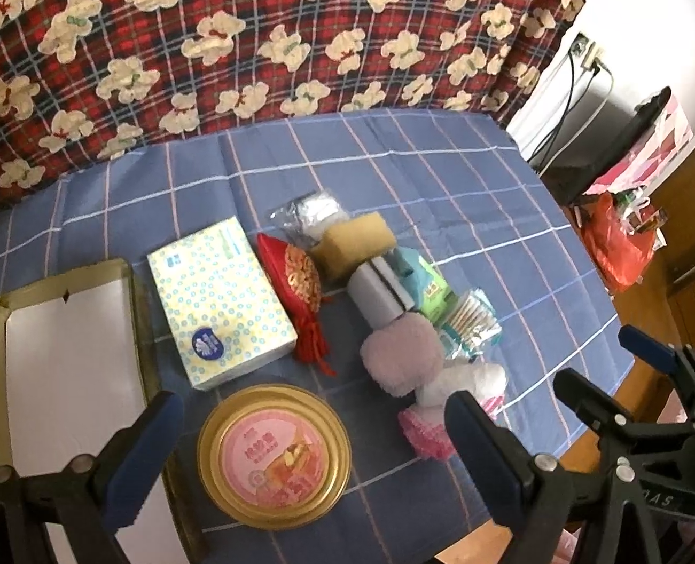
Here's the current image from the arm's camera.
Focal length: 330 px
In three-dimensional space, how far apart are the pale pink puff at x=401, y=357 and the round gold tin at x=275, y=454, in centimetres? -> 12.4 centimetres
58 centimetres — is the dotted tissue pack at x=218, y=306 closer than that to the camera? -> yep
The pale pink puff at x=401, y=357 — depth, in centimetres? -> 25.8 centimetres
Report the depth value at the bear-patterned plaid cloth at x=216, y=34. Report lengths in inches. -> 10.6 inches
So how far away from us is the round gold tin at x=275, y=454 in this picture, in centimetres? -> 20.5 centimetres
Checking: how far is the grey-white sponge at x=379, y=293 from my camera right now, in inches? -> 11.1 inches
